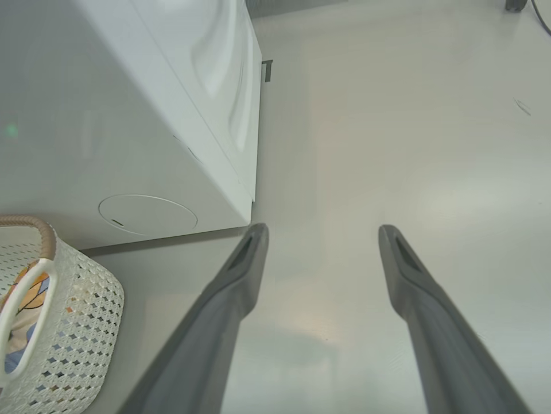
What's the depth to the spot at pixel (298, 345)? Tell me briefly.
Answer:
Estimated at 0.328 m.
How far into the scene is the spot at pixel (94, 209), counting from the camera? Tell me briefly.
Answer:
Maybe 0.365 m.
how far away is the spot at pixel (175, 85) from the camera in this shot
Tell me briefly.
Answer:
I'd say 0.271 m.
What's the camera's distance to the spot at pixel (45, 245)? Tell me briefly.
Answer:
I'd say 0.304 m.
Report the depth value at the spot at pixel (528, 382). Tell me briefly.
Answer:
The spot at pixel (528, 382) sits about 0.238 m away.
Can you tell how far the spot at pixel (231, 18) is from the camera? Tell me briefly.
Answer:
Its depth is about 0.481 m.
